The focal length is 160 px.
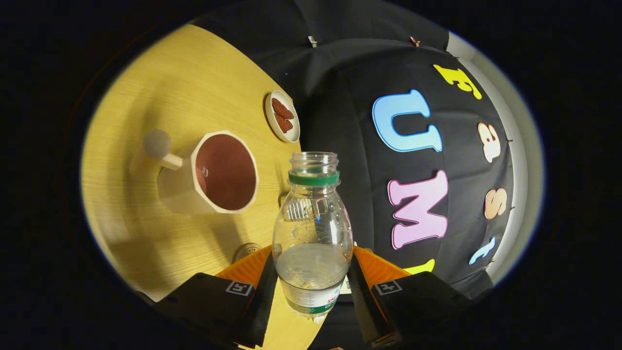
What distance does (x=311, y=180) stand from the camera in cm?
9.3

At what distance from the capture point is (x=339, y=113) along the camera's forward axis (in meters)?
0.65

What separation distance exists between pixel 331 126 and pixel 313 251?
655 millimetres

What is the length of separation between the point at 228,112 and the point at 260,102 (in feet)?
0.64

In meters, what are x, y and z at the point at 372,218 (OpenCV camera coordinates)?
(0.234, 0.174, 0.602)

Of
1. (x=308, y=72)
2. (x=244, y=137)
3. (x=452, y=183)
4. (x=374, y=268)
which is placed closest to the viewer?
(x=374, y=268)

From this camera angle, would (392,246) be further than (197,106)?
Yes

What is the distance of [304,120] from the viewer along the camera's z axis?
695 millimetres

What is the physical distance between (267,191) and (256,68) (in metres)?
0.59

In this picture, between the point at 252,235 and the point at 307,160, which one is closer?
the point at 307,160

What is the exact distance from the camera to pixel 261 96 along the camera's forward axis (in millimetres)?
478

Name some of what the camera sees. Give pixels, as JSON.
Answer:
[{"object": "cup", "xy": [218, 172]}]

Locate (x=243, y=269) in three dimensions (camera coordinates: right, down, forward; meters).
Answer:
(-0.051, 0.071, 0.089)

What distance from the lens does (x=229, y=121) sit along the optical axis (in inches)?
12.40

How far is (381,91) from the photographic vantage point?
587 millimetres

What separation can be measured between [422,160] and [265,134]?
61.1 centimetres

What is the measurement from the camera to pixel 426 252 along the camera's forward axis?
54.7 centimetres

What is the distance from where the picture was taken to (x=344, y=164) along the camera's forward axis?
634 mm
